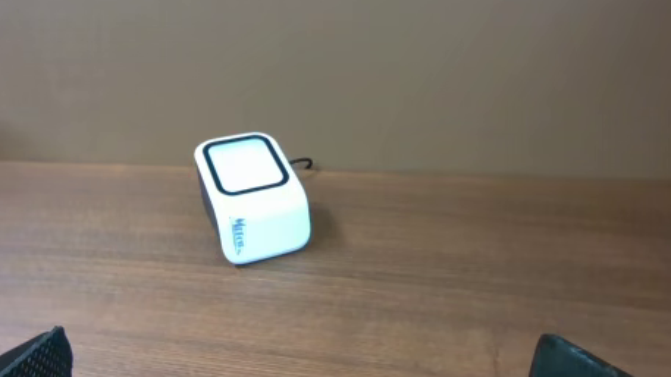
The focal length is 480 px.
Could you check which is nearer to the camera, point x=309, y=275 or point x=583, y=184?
point x=309, y=275
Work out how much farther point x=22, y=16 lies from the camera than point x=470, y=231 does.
8.9 centimeters
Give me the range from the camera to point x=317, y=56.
57.7 centimeters
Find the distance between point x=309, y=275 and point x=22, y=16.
51.7 centimeters
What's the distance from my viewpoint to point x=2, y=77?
63.4 centimeters
